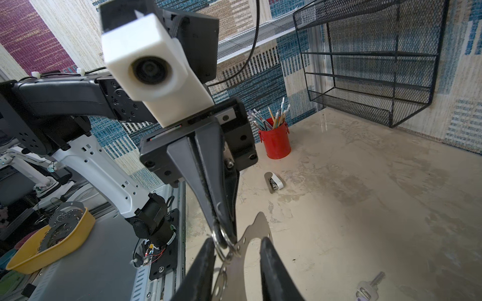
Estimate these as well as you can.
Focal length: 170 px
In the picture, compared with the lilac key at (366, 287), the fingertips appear higher.
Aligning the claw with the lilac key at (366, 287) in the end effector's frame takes 0.210 m to the right and 0.226 m down.
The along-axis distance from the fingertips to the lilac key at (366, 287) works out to 0.093 m.
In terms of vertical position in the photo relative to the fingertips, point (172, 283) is further down.
